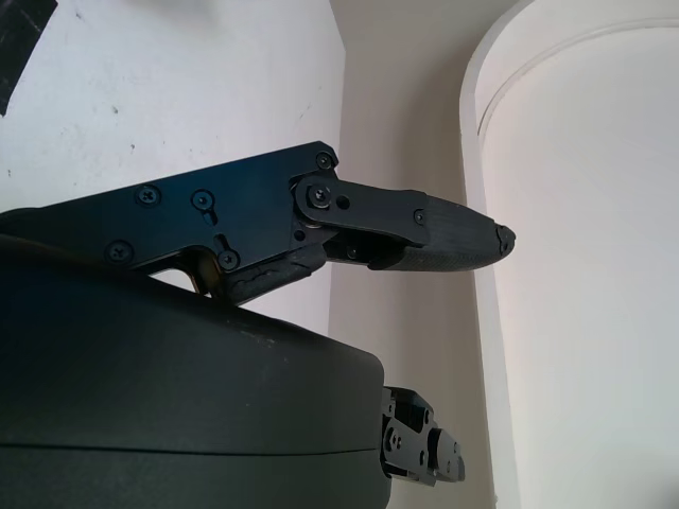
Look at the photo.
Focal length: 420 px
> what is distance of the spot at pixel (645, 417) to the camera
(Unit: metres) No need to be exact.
0.51 m
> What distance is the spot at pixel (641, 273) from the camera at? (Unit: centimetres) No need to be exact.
57 cm
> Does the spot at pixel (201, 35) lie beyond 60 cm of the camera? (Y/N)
N
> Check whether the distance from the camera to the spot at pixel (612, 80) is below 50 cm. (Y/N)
N
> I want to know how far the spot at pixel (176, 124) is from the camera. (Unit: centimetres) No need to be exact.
34 cm
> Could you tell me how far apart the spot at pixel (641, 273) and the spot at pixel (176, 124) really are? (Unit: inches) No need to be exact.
24 in
